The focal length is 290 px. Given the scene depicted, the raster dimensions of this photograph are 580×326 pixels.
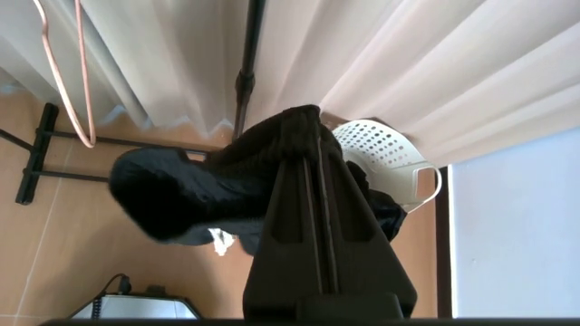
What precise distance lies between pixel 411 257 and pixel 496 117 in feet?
2.484

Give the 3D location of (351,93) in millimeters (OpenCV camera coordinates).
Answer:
(209, -227, 966)

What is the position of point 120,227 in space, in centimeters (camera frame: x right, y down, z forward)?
(-65.4, 25.5, 115.7)

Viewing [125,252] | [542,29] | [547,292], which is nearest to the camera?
[542,29]

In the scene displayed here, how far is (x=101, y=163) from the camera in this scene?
120.1 cm

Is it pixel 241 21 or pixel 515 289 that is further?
pixel 515 289

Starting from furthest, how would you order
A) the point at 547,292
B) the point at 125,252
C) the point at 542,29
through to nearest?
the point at 125,252 → the point at 547,292 → the point at 542,29

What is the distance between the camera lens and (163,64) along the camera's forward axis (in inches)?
34.95

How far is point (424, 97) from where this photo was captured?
2.960ft

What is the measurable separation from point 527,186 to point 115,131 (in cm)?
161.0

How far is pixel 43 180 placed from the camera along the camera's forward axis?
1.142 m

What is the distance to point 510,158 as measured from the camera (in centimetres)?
111.4

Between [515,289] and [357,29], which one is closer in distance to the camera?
[357,29]

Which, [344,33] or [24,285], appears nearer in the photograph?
[344,33]

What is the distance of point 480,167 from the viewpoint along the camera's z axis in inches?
49.14

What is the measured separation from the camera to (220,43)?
2.631 feet

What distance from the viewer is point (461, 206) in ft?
4.339

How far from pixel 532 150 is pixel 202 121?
47.79 inches

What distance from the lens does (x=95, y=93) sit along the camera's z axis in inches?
42.32

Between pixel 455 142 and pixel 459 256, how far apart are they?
52.7cm

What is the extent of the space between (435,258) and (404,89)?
0.951 m

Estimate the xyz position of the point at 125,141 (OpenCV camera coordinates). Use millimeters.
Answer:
(-676, -89, 1231)

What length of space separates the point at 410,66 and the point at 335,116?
414 mm
